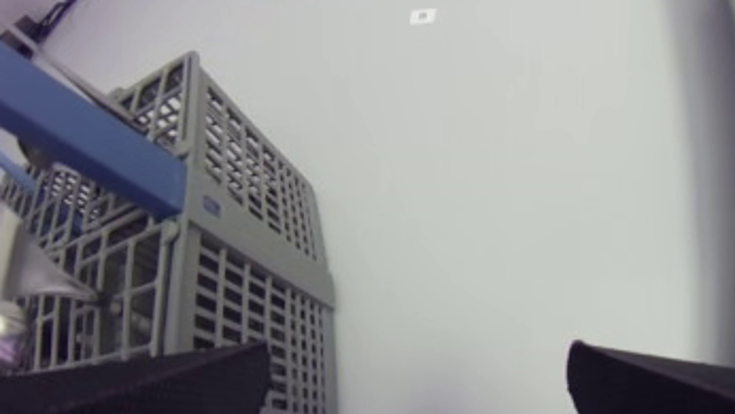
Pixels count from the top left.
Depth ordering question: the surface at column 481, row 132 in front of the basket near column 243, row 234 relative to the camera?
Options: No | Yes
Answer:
No
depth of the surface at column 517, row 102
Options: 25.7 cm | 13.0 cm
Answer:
25.7 cm
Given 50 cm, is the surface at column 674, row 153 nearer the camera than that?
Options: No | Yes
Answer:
Yes
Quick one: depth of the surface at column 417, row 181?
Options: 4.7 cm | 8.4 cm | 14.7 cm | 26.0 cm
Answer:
26.0 cm
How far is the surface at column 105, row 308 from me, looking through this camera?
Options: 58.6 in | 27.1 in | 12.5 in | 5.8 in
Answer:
5.8 in
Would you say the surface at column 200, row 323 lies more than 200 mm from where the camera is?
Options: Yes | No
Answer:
No
